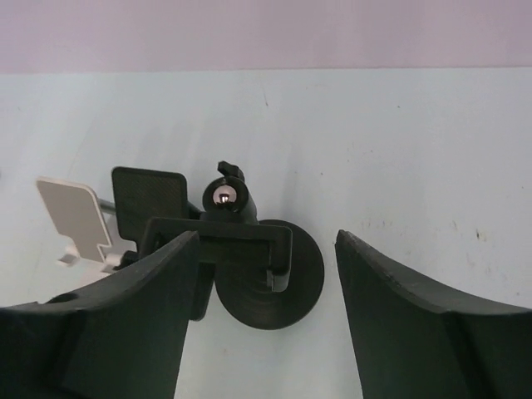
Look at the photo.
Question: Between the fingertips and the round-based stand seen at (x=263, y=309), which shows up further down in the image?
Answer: the round-based stand seen at (x=263, y=309)

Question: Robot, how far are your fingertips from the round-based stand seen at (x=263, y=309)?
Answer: approx 0.181 m

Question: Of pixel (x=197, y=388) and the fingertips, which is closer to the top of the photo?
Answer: the fingertips

